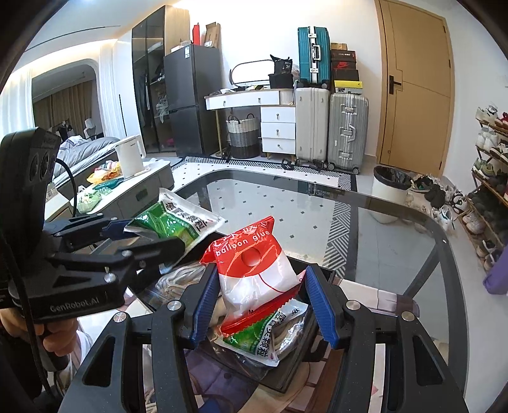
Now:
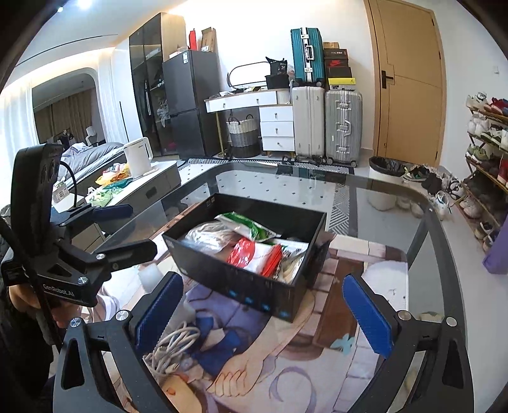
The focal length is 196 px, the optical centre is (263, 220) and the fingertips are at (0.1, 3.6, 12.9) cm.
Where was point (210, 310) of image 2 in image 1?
[189, 373]
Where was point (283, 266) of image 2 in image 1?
[274, 331]
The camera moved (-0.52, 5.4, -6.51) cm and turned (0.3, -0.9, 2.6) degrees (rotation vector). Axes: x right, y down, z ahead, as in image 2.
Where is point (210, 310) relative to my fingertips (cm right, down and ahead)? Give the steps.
In image 1: (189, 373)
Lens distortion: too large to triangulate
Depth by eye ≈ 21.3 cm
Right of the camera ≈ -6.5 cm
Down from the camera ≈ 11.0 cm
Offset = (right, down, depth) − fingertips = (-6.5, 11.0, 21.3) − (0.1, 3.6, 12.9) = (-6.6, 7.4, 8.4) cm
Between the fingers? no
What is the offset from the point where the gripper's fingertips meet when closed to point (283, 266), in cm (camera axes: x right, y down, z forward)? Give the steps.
In image 1: (274, 331)
Lens distortion: too large to triangulate
Depth by eye ≈ 22.1 cm
Right of the camera = (x − centre x) × depth ÷ focal length = (283 − 263) × 22.1 ÷ 196 = 2.3 cm
Down from the camera = (y − centre y) × depth ÷ focal length = (266 − 220) × 22.1 ÷ 196 = 5.2 cm
Offset = (right, down, depth) − fingertips = (2.3, 5.2, 22.1) − (0.1, 3.6, 12.9) = (2.2, 1.6, 9.2) cm
Between the fingers? no
